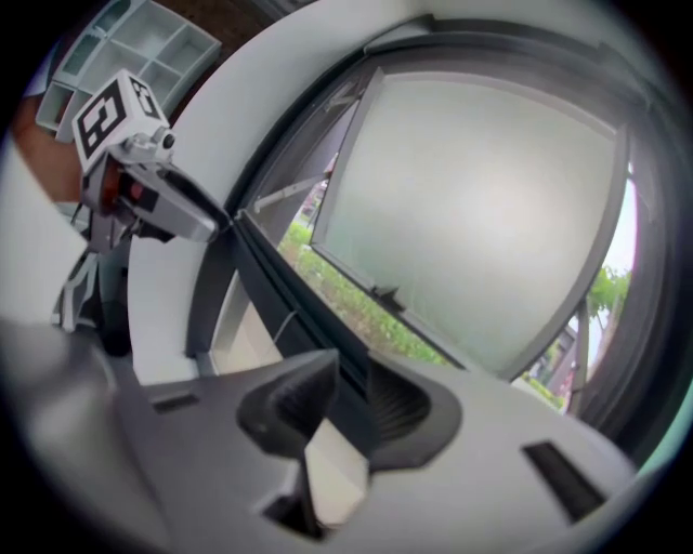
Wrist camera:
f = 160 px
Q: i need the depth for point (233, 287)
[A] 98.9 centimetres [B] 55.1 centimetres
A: B
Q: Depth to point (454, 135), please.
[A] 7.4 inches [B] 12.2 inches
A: B
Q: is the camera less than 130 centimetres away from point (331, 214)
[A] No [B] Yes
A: B
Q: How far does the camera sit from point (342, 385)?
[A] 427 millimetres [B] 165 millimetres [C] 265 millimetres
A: B
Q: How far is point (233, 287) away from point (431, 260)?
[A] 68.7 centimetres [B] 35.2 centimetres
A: A
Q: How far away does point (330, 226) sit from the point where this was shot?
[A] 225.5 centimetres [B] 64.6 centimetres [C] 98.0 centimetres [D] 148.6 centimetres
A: B
